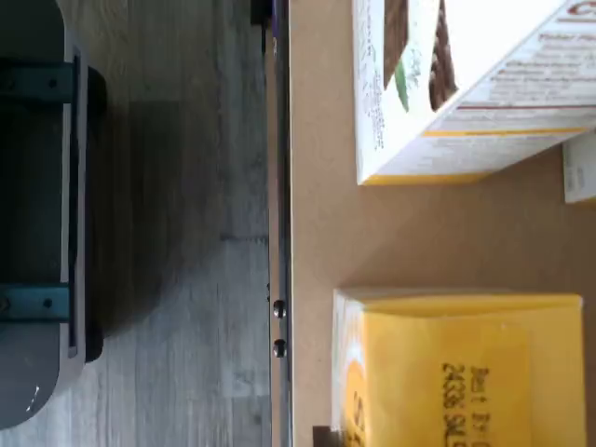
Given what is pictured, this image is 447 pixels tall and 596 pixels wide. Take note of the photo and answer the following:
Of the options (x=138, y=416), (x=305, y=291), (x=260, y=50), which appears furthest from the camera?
(x=260, y=50)

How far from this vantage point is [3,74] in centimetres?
60.3

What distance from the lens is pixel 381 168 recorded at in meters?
0.208

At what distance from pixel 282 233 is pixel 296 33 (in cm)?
9.6

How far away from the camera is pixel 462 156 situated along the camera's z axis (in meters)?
0.191

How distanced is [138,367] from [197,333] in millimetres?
111

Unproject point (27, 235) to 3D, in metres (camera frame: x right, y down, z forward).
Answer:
(-0.307, 0.002, 0.624)

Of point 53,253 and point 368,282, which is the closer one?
point 368,282

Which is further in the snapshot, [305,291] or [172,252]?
[172,252]

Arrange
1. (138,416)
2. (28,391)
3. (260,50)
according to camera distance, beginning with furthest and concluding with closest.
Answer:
(260,50) > (138,416) > (28,391)

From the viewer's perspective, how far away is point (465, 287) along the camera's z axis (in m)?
0.249

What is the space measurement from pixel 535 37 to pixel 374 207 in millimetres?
159

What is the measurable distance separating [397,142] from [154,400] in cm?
87.0

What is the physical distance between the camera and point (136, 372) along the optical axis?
37.02 inches

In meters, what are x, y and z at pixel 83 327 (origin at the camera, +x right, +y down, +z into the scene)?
(-0.272, 0.114, 0.690)

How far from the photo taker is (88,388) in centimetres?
93.2

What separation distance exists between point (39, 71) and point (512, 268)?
0.556 meters

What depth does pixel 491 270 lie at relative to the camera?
0.824 feet

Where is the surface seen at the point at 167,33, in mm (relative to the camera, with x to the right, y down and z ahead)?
(-246, -355, 1000)

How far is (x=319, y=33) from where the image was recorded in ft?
0.837

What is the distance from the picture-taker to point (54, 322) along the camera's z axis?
0.586 m

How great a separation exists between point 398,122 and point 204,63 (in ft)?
2.940

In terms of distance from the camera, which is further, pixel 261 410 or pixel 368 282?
pixel 261 410
